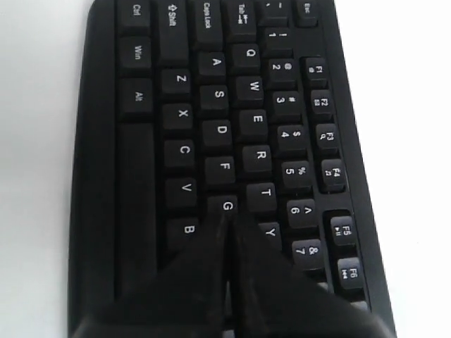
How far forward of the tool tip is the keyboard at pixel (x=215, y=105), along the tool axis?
approximately 7.2 cm
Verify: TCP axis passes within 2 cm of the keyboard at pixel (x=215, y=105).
no
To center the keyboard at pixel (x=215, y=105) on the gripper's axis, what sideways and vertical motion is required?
left 0.6 cm, up 3.5 cm
